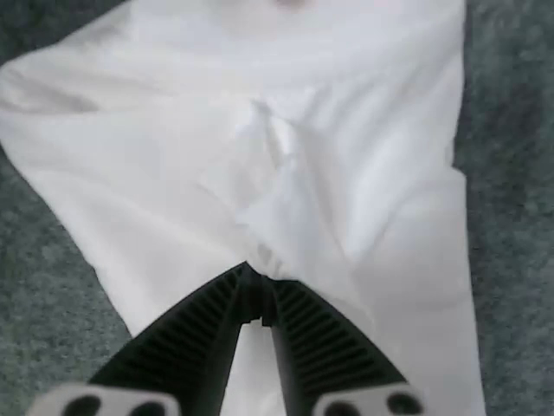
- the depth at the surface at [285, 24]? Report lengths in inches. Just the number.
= 4.1
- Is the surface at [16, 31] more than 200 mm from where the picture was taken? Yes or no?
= no
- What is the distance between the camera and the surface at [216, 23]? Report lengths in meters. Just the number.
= 0.104
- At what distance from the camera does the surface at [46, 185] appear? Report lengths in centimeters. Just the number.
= 11.9
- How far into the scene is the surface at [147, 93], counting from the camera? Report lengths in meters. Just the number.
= 0.111
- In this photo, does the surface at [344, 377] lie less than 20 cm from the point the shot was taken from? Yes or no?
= yes
